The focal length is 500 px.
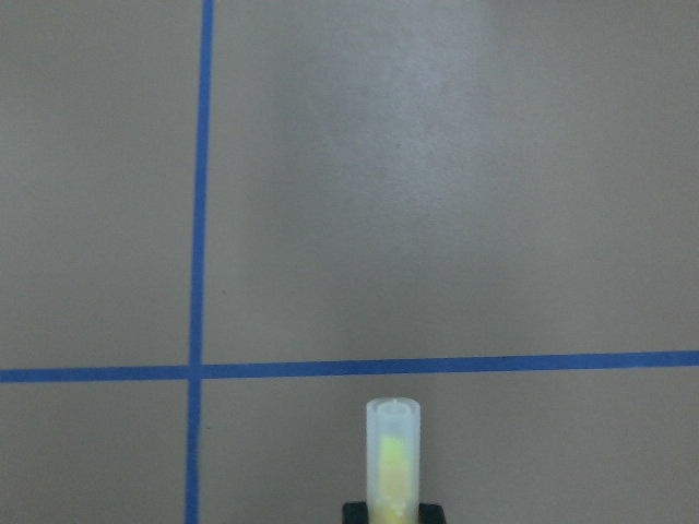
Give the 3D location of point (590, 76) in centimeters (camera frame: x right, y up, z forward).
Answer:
(18.7, 14.2, 39.0)

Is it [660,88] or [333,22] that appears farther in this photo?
[333,22]

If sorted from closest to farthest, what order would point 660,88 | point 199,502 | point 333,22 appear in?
point 199,502
point 660,88
point 333,22

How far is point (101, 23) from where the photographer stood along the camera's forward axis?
17.76 inches

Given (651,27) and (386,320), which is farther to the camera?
(651,27)

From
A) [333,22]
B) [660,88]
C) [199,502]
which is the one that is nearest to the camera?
[199,502]

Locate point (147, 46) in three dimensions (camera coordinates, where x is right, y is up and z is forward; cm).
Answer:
(-17.7, 18.7, 44.0)

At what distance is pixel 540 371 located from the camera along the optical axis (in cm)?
35.0

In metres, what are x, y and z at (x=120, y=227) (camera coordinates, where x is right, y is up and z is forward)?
(-0.185, 0.026, 0.407)

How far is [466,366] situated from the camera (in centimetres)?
35.6

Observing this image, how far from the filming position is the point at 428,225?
0.380m

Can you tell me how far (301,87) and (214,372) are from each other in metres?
0.238

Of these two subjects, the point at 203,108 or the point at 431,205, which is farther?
the point at 203,108

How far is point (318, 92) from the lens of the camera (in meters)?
0.413

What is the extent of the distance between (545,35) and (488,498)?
13.82 inches

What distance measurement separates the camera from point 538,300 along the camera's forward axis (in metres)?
0.360

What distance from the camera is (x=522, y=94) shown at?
0.393 meters

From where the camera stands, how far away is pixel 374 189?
390 millimetres

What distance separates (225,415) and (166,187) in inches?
7.37

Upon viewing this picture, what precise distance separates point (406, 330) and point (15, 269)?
12.56 inches

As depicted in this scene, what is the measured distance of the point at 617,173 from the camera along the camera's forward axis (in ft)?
1.223

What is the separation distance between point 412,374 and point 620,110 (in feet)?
0.835

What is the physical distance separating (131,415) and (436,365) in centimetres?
22.7
